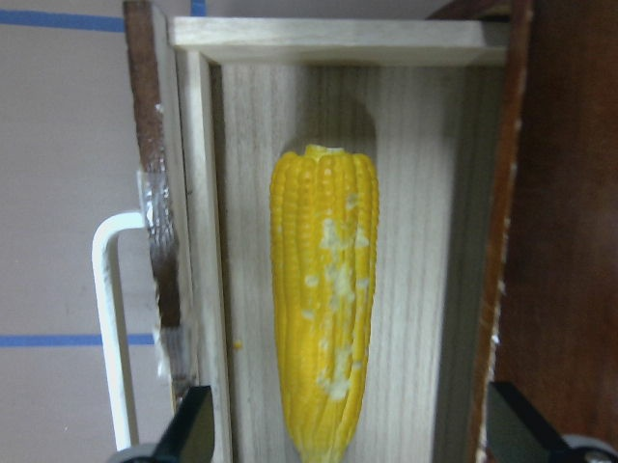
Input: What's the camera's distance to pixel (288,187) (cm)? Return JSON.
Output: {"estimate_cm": 19.8}
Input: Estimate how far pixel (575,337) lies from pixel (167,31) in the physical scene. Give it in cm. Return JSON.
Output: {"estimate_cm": 19.3}
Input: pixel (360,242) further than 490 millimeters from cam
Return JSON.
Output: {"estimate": false}
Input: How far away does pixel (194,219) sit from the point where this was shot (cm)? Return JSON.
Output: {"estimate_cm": 19.3}
